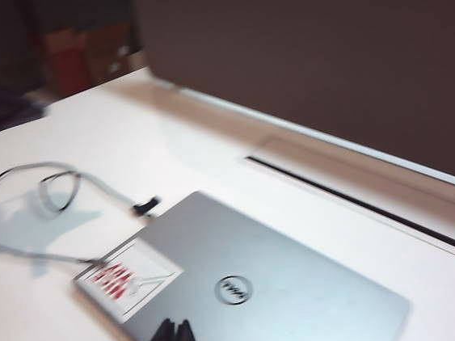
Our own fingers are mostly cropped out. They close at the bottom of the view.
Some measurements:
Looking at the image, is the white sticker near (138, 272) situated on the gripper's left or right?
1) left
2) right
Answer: 1
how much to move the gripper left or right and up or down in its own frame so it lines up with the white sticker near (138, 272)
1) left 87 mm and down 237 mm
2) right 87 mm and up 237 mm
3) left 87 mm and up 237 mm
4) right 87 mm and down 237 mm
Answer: 1
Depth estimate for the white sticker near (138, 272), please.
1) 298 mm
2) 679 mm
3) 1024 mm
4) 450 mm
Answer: 4
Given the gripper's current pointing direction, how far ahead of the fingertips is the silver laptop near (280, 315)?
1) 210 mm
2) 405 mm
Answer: 1
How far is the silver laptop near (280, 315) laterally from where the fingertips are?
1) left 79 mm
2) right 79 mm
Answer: 2
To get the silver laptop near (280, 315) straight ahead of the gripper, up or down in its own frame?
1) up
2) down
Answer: 2
